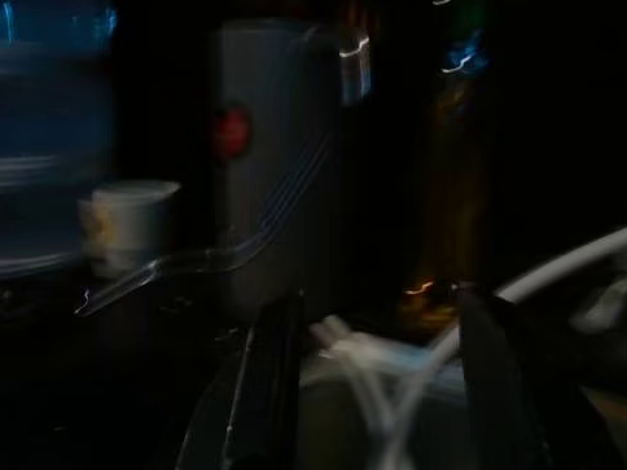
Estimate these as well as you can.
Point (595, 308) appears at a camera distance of 39.4 cm.
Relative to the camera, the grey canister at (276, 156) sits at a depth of 40.7 cm.
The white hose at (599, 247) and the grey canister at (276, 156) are 23.3 cm apart.
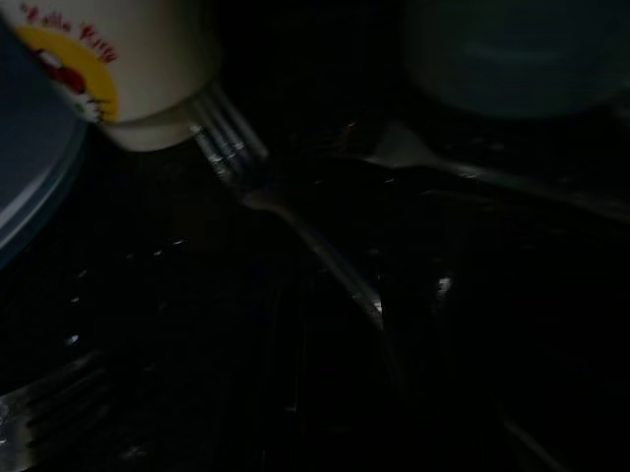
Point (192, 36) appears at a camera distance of 16.4 cm.
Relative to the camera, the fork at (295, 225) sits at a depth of 13.5 cm.
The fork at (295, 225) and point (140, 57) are 9.1 cm apart.
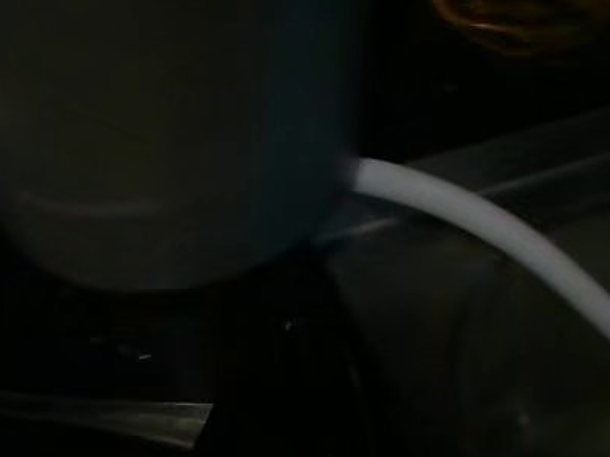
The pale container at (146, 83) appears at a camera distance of 7.5 cm.
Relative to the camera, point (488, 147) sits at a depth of 20.6 cm.
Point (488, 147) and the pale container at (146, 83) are 15.2 cm apart.
